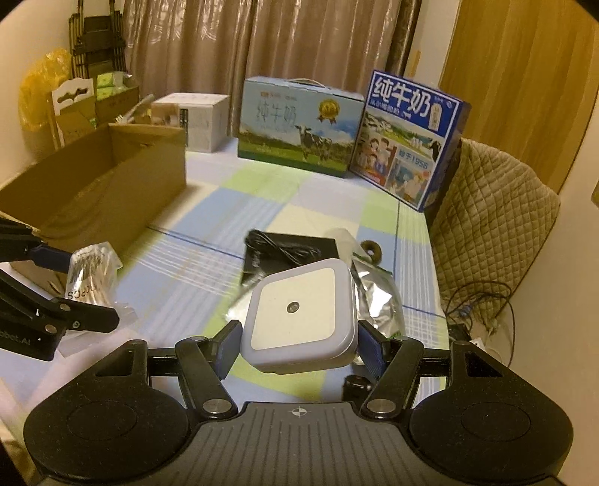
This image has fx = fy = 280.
Operator: From where this photo was taken, how far away is pixel (430, 260) (mm)? Leave out the unit.
Robot: 480
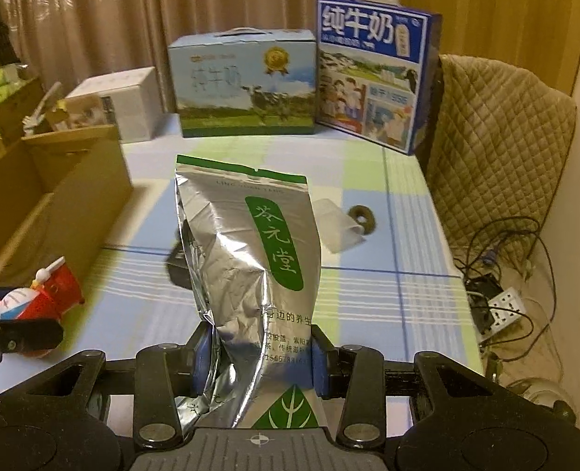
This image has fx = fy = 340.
Operator: From where this photo was taken, how far away is pixel (277, 8) (mm)? Leave out the unit.
Robot: 1279
